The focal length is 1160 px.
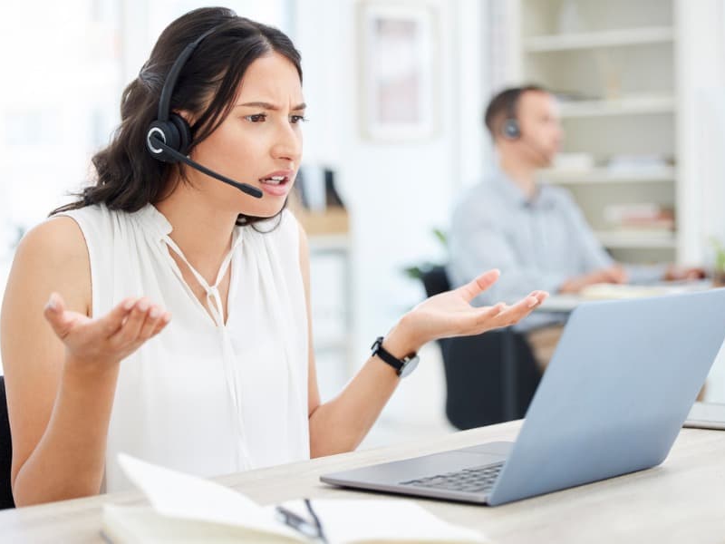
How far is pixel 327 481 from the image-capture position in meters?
1.17

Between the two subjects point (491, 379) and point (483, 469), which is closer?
point (483, 469)

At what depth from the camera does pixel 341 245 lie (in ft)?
16.1

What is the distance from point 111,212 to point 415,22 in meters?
4.44

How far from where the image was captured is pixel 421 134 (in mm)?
5937

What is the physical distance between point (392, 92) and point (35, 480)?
462 cm

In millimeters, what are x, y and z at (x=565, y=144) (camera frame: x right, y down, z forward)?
(1023, -643, 5867)

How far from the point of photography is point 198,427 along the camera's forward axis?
5.22ft

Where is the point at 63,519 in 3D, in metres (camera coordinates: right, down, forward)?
(-0.26, 0.22, 1.03)

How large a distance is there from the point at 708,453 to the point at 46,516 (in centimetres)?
77

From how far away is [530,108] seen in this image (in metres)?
4.28

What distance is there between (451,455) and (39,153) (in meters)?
3.41

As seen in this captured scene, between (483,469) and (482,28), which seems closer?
(483,469)

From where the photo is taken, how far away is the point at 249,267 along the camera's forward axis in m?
1.78

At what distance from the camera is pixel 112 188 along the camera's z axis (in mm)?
1660

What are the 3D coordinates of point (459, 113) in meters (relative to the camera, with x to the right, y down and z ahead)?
(0.51, -0.84, 6.13)

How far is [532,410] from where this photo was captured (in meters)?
1.04

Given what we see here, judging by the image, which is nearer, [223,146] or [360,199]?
[223,146]

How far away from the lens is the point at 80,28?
4.47 metres

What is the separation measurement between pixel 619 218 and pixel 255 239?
3938mm

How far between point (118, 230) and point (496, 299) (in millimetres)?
2281

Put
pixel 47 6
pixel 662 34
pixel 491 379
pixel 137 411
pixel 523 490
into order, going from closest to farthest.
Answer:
pixel 523 490
pixel 137 411
pixel 491 379
pixel 47 6
pixel 662 34

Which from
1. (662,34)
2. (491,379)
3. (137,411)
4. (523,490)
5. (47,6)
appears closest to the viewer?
(523,490)
